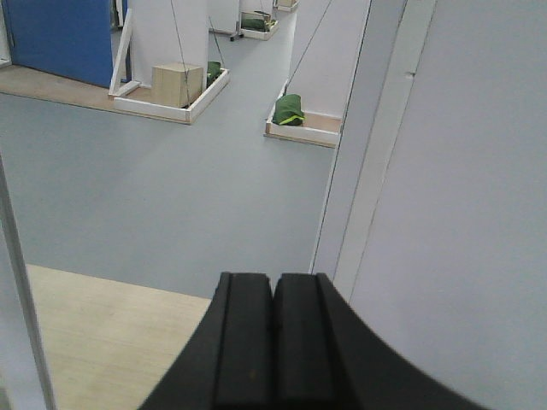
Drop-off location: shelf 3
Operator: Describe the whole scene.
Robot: A smooth grey floor runs between white upright panels, with a light wood-coloured floor area in the foreground. Farther back are white-framed bases holding a brown box and green bundles, and a blue panel stands at the upper left. Dark gripper fingers reach in from the bottom.
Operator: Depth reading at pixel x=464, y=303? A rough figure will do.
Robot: Around 24 in.
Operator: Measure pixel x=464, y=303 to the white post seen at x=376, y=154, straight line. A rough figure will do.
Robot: The distance is about 11 in.
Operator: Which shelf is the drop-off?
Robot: Shelf 3
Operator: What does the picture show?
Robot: It shows an indoor space with a grey floor and white partition walls, seen past a dark gripper at the bottom edge.
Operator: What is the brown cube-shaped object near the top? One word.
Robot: Box
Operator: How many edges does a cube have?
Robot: Twelve edges
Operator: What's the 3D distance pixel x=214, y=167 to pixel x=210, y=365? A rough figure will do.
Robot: I get 92 in.
